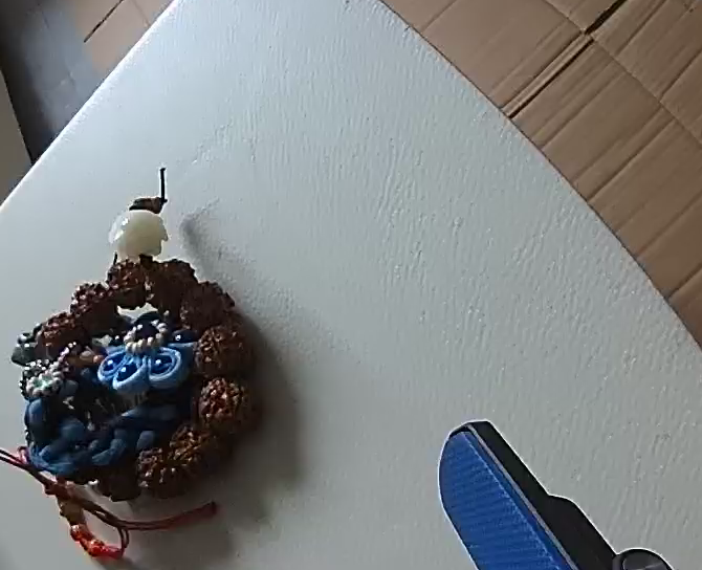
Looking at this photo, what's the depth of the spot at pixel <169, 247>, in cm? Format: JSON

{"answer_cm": 24.0}

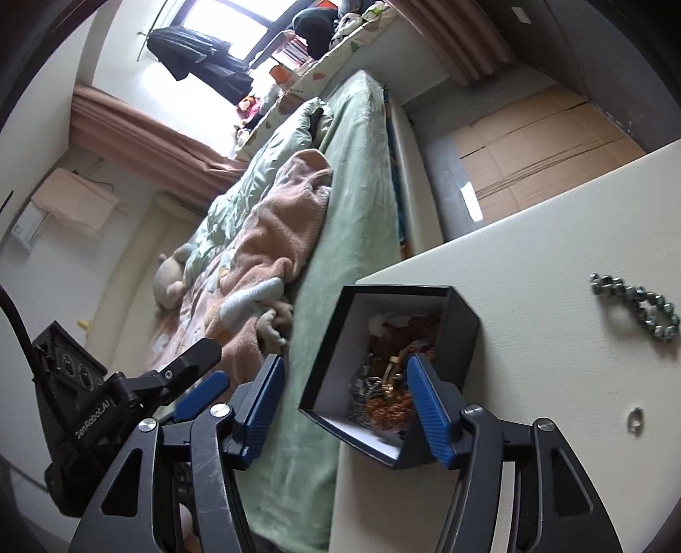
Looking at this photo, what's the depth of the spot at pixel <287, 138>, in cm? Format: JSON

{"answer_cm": 68.5}

